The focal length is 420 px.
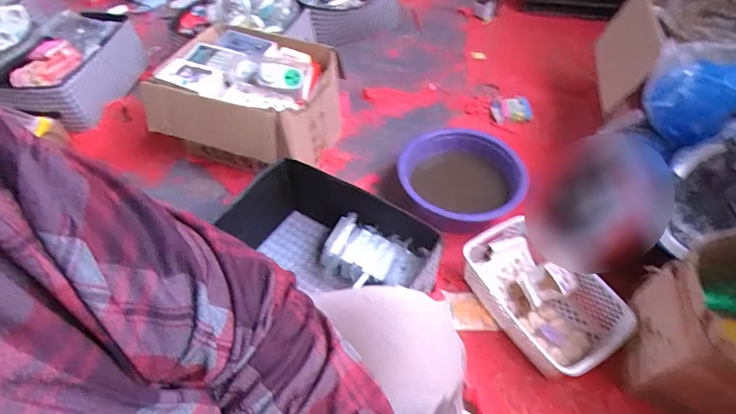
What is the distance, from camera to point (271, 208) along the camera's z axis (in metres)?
1.091

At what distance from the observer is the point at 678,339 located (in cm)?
65.9

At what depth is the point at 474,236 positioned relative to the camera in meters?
0.888

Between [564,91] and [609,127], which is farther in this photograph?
[564,91]

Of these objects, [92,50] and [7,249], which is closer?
[7,249]

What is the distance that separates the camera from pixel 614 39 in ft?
3.983

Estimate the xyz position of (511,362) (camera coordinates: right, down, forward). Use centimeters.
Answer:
(27.6, 30.1, 81.4)

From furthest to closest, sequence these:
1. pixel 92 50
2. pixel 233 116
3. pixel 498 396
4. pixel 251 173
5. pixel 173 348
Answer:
1. pixel 92 50
2. pixel 251 173
3. pixel 233 116
4. pixel 498 396
5. pixel 173 348

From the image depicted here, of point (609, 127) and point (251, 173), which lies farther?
point (251, 173)

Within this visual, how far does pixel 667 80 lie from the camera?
2.501ft

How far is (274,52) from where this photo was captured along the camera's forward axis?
1.083 m

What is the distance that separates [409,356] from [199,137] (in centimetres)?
86.6

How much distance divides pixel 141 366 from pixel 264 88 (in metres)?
0.880

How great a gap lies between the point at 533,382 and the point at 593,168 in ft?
1.575

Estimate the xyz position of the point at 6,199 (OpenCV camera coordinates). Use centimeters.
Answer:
(-14.5, -0.3, 16.5)

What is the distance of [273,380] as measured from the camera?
291 millimetres

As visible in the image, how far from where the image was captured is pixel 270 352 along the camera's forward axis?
29.7 cm

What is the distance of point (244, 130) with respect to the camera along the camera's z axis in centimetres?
98.9

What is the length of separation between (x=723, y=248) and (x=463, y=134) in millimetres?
584

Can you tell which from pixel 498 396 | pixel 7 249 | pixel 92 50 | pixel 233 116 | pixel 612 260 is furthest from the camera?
pixel 92 50

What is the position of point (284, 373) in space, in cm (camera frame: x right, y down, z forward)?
(-5.9, 11.8, 29.5)

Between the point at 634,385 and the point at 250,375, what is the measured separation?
0.708 meters

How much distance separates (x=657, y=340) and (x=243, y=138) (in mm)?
913
